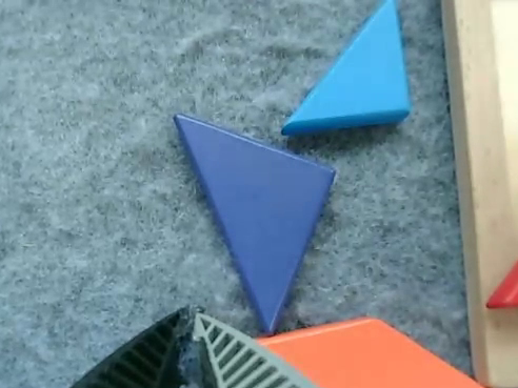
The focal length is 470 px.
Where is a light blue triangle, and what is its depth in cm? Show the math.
Location: (361, 79)
Opposite edges: (334, 63), (404, 118)
Size in pixels = √((404 − 334)² + (118 − 63)²) = 89 px
True size ≈ 2.4 cm
Distance = focal length × true size / size in pixels = 470 × 2.4 / 89 = 12.7 cm
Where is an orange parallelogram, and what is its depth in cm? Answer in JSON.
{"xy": [387, 380], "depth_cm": 12.0}
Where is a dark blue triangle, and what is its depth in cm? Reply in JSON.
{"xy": [261, 210], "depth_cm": 12.6}
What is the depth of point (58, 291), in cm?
13.9
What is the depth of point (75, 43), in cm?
14.4
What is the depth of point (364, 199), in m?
0.134
